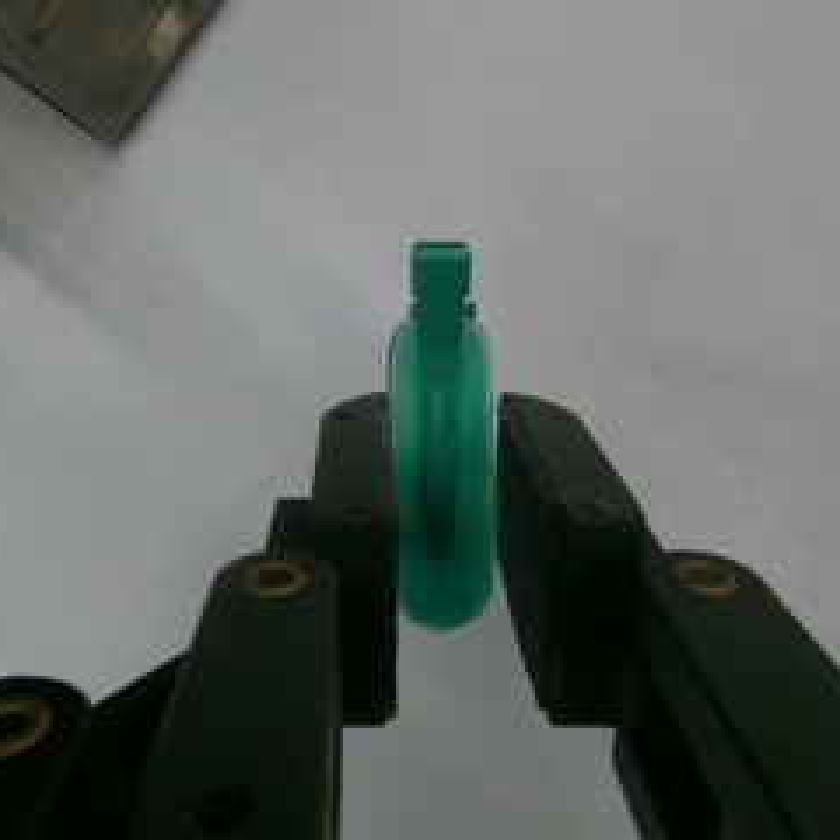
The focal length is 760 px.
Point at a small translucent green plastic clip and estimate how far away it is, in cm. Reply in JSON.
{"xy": [439, 344], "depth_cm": 9.5}
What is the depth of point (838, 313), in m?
0.138
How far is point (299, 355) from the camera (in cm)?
15.6
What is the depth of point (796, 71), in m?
0.142
